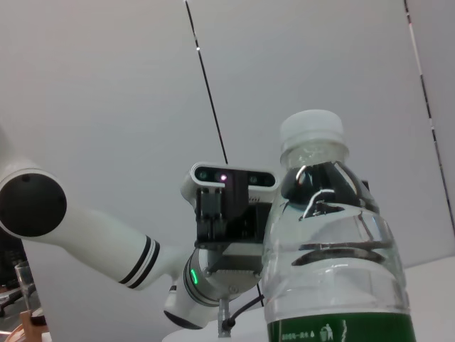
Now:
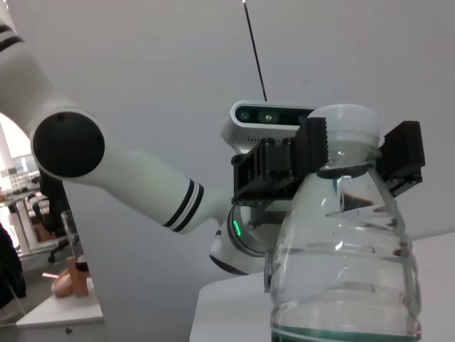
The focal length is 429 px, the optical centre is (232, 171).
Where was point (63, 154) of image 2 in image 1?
[26, 214]
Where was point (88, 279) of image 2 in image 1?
[44, 334]
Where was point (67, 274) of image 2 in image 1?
[21, 330]
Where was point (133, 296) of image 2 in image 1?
out of view
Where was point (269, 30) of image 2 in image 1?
[224, 88]
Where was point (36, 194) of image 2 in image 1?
out of view
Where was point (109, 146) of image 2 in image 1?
[69, 206]
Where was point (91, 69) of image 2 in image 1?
[52, 124]
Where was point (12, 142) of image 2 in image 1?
out of view
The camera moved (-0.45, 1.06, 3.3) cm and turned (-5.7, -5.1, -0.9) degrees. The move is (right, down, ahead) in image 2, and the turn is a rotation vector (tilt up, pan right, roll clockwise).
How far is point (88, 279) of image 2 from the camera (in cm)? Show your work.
In image 1: (44, 334)
Lens distortion: small
With the camera's turn undone = (44, 334) rotated by (5.7, 5.1, 0.9) degrees = (91, 280)
Parallax in x = 91 - 88 = 3 px, too small to triangulate
Depth ≈ 165.0 cm
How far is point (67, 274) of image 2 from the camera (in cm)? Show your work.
In image 1: (21, 330)
Lens distortion: small
With the camera's turn undone = (21, 330) rotated by (5.7, 5.1, 0.9) degrees = (70, 275)
Parallax in x = 70 - 67 = 3 px, too small to triangulate
Depth ≈ 170.0 cm
